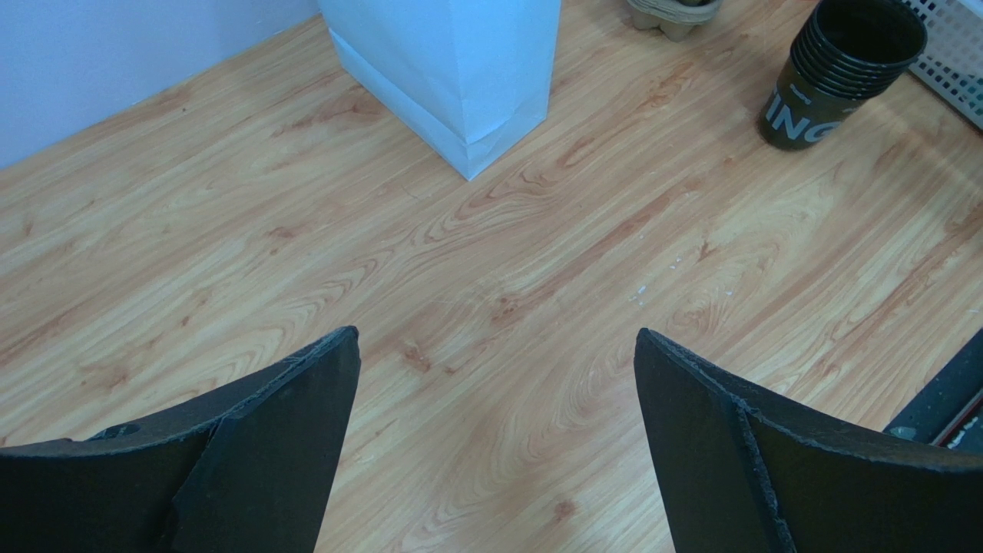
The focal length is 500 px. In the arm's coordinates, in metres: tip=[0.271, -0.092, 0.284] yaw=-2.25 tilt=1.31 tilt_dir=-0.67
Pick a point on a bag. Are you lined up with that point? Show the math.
Bag: at (448, 58)
Where the gripper would land if lowered straight down: (507, 449)
Gap right in the image ≈ -0.043 m
Gap up in the image ≈ 0.253 m
Image right, in the arm's axes = (cos(yaw), sin(yaw)) = (cos(-2.25), sin(-2.25)) = (-0.628, -0.778)
Image up, in the arm's axes = (-sin(yaw), cos(yaw)) = (0.778, -0.628)
Move = gap right · image right + gap up · image up = -0.043 · (-0.628, -0.778) + 0.253 · (0.778, -0.628) = (0.224, -0.125) m
Target = tip + move = (0.271, -0.092) + (0.224, -0.125) = (0.495, -0.217) m
Distance to move = √(0.224² + (-0.125)²) = 0.257 m
Lined up (within 0.02 m)? 0.257 ≥ 0.02, so no
